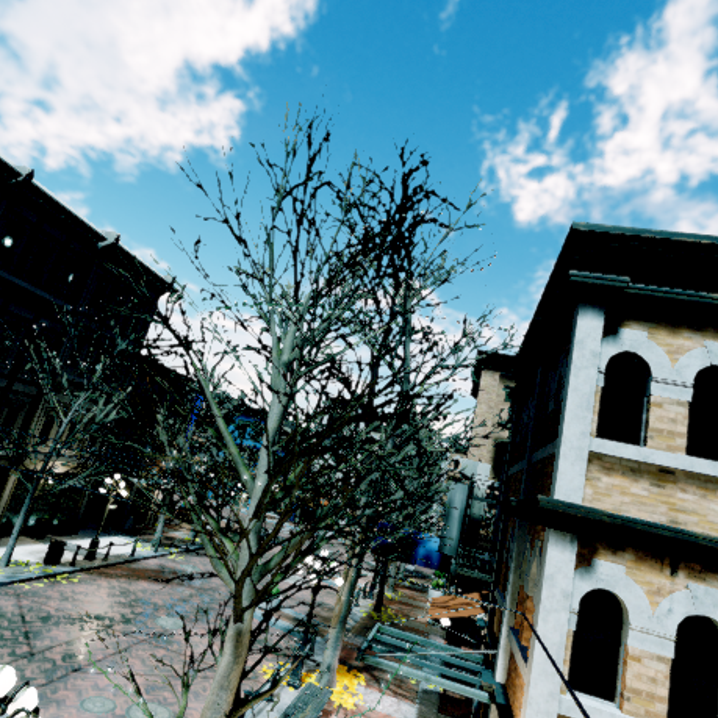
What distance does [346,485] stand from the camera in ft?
15.9

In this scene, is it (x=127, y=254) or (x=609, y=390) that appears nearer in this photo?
(x=609, y=390)

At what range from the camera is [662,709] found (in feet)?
17.3

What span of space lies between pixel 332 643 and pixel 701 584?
39.7 ft

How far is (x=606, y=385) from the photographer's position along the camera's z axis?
6.40m

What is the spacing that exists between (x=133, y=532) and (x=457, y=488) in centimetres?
1981

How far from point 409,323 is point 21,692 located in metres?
13.0

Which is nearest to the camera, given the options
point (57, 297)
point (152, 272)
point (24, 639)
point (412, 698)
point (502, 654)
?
point (502, 654)

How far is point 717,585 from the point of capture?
548 cm

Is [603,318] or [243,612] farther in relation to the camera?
[603,318]

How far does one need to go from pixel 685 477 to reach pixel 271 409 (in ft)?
16.4

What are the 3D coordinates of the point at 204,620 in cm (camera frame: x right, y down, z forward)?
(-561, 943, 1817)

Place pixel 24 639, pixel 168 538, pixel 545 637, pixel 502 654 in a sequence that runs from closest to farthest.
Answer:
pixel 545 637 → pixel 502 654 → pixel 24 639 → pixel 168 538

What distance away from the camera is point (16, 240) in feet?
66.3

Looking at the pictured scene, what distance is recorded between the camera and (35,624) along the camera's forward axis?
1445 cm

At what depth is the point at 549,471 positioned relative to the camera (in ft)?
24.2

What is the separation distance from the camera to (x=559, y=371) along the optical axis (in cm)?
789

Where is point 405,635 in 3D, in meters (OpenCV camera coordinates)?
(1.05, 6.22, 11.36)

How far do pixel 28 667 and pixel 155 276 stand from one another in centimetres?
1976

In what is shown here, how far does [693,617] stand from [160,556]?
83.5 feet

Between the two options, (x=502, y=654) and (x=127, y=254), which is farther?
(x=127, y=254)

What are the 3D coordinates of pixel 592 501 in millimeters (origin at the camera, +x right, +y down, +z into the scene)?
(2729, 1667, 5920)

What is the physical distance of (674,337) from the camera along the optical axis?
6.24 m
